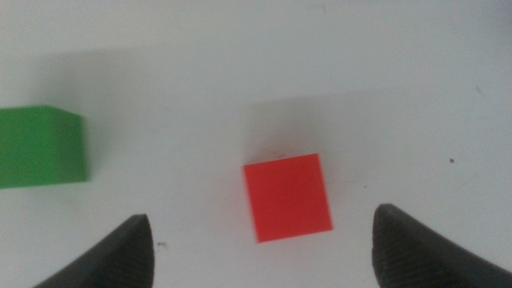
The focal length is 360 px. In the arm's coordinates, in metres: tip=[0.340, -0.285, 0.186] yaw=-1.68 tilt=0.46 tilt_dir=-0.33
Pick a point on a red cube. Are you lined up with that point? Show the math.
Red cube: at (287, 197)
Spot straight below the gripper: (242, 203)
Offset right in the picture ≈ 0.026 m
Offset up in the picture ≈ 0.006 m
Picture right, in the arm's axes = (cos(yaw), sin(yaw)) = (cos(-1.68), sin(-1.68)) = (-0.109, -0.994)
Picture up, in the arm's axes = (-sin(yaw), cos(yaw)) = (0.994, -0.109)
Move = offset right × picture right + offset up × picture up = 0.026 × (-0.109, -0.994) + 0.006 × (0.994, -0.109) = (0.003, -0.026) m
New position = tip + move = (0.340, -0.285) + (0.003, -0.026) = (0.343, -0.311) m
Length of the move = √(0.003² + (-0.026)²) = 0.026 m
Lined up (within 0.02 m)? 0.026 ≥ 0.02, so no
